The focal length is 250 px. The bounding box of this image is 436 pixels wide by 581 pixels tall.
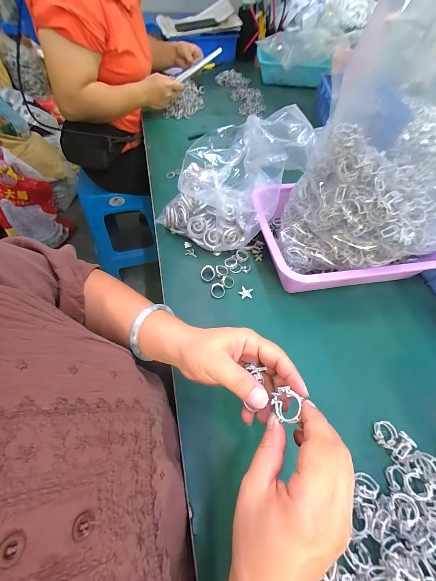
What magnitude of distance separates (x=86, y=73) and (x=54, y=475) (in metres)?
0.768

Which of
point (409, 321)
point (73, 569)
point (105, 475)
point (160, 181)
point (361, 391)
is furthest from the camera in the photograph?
point (160, 181)

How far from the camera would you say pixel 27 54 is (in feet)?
5.703

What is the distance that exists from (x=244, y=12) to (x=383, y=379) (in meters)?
1.312

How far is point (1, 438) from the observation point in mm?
143

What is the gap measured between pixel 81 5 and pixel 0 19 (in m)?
1.978

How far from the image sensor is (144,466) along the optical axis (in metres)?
0.201

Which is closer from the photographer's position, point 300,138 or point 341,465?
point 341,465

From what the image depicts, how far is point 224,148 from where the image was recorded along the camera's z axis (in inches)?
14.84

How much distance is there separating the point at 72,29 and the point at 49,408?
750 mm

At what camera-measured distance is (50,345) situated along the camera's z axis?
0.190m

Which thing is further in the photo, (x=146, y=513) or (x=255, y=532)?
(x=146, y=513)

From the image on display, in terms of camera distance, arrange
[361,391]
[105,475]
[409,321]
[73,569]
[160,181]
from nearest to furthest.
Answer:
[73,569] → [105,475] → [361,391] → [409,321] → [160,181]

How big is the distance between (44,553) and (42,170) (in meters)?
1.630

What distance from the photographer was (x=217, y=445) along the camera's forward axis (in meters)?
0.299

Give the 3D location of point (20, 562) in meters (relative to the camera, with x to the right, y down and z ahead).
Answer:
(-0.102, 0.140, 0.130)

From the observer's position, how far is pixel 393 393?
0.346 metres

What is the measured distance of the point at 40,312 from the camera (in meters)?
0.199

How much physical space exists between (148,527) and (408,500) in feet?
0.874

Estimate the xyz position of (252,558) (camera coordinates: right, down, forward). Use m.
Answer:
(0.021, 0.163, 0.152)

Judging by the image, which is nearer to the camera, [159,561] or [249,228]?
[159,561]

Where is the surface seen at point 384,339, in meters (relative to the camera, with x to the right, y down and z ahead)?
(0.257, 0.075, 0.388)

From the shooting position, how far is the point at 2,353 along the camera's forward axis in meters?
0.161
